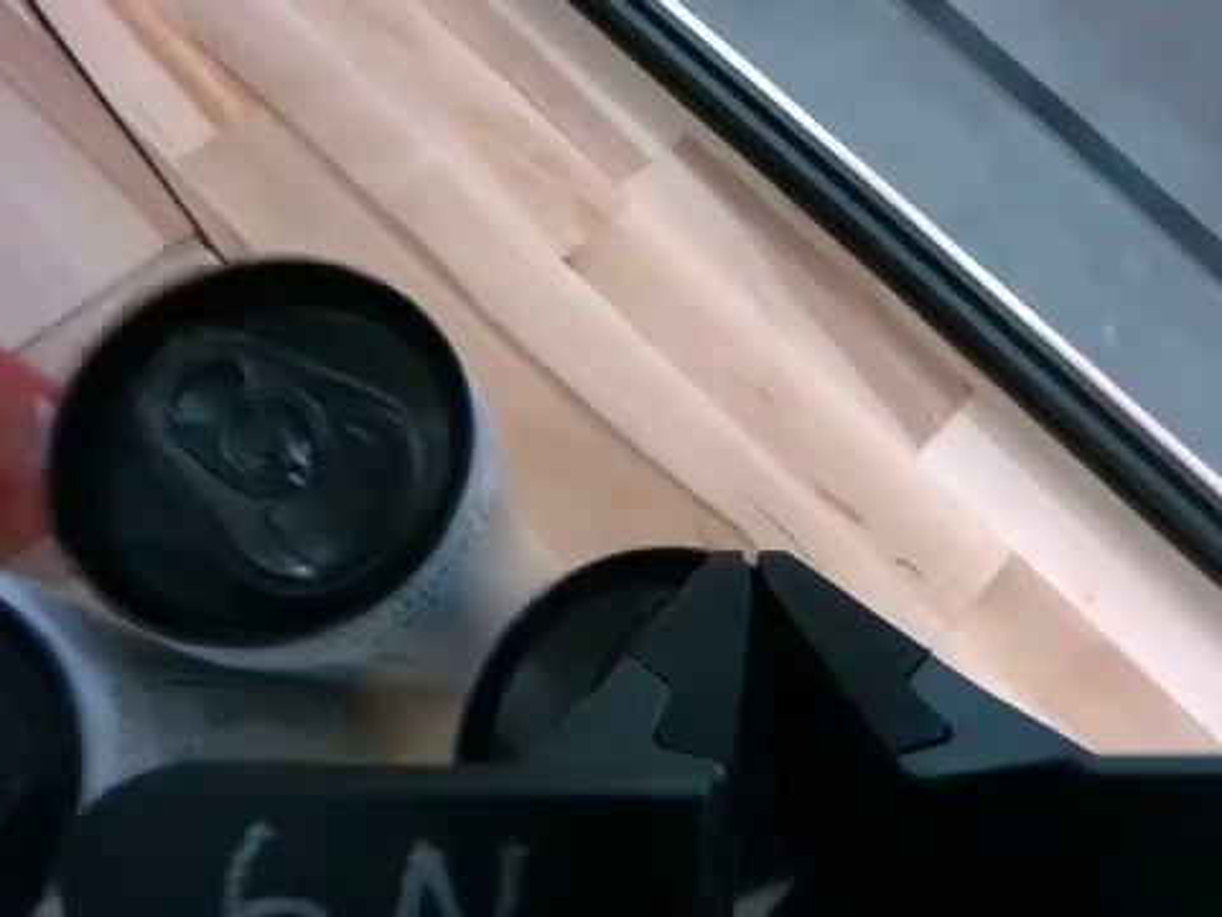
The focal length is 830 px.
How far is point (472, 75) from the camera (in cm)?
36.6
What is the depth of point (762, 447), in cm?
33.2
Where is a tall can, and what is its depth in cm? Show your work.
Pixel: (288, 533)
Endpoints: (279, 672), (313, 263)
Apparent size = √((313 - 279)² + (672 - 263)²) = 410 px
Actual size ≈ 5.6 cm
Depth = focal length · actual size / apparent size = 830 · 5.6 / 410 = 11.3 cm
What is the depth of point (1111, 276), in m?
1.47
